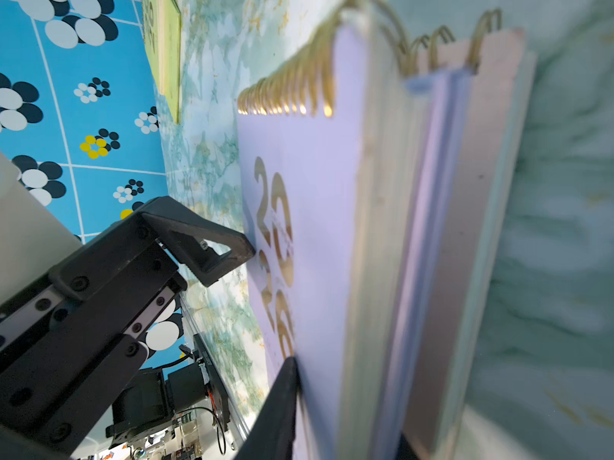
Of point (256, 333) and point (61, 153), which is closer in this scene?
point (256, 333)

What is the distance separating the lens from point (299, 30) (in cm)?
13.0

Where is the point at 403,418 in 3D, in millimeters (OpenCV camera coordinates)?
(27, 49, 71)

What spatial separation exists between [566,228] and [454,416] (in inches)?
2.68

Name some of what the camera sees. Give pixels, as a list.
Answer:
- peach calendar [466,239]

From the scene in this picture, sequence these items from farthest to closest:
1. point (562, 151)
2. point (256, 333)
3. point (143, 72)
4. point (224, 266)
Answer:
point (143, 72), point (256, 333), point (224, 266), point (562, 151)

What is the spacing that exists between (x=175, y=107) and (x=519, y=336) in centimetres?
45.7

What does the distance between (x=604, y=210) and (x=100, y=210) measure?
0.80m

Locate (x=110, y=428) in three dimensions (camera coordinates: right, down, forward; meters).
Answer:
(-0.278, 0.263, 0.383)

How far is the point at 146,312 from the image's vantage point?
0.599 feet

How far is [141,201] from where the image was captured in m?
0.67

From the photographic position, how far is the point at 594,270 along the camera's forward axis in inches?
2.23

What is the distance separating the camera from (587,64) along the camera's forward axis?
53 millimetres

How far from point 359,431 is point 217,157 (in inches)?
10.21

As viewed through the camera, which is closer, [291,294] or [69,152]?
[291,294]

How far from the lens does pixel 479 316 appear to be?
3.06 inches

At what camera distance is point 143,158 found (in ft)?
2.14

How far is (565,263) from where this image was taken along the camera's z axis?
0.199 ft
